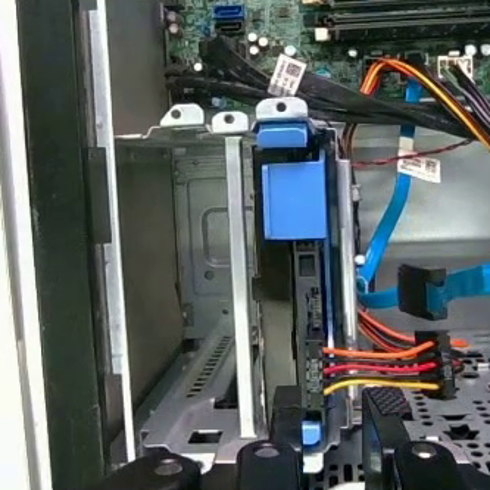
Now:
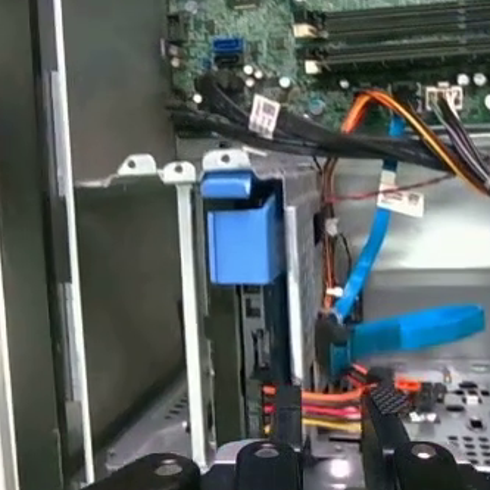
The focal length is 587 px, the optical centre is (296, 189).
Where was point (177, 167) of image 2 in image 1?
[227, 116]
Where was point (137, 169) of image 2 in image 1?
[182, 120]
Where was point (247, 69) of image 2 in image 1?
[251, 37]
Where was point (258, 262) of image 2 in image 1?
[315, 216]
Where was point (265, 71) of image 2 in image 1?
[269, 39]
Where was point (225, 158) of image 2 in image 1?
[281, 106]
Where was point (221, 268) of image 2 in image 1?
[275, 223]
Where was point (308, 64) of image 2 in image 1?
[318, 31]
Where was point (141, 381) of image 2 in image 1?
[153, 362]
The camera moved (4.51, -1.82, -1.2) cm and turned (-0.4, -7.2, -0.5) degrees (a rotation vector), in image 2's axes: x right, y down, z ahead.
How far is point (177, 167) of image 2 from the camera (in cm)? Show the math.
In image 1: (227, 116)
Lens distortion: small
Corrected for the turn = (227, 116) rotated by (0.4, 7.2, 0.5) degrees = (302, 112)
Parallax in x = 302 - 177 = 125 px
Pixels from centre = 302 - 296 = 6 px
Depth = (focal length * move right - pixels from centre * move ahead) / parallax = (587 * 4.51 - 6 * (-1.2)) / 125 = (2647.37 - (-7.2)) / 125 = 2654.57 / 125 = 21.2 cm
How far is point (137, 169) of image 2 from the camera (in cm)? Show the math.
In image 1: (182, 120)
Lens distortion: small
Corrected for the turn = (182, 120) rotated by (0.4, 7.2, 0.5) degrees = (258, 116)
Parallax in x = 258 - 137 = 121 px
Pixels from centre = 258 - 296 = -38 px
Depth = (focal length * move right - pixels from centre * move ahead) / parallax = (587 * 4.51 - (-38) * (-1.2)) / 121 = (2647.37 - 45.6) / 121 = 2601.77 / 121 = 21.5 cm
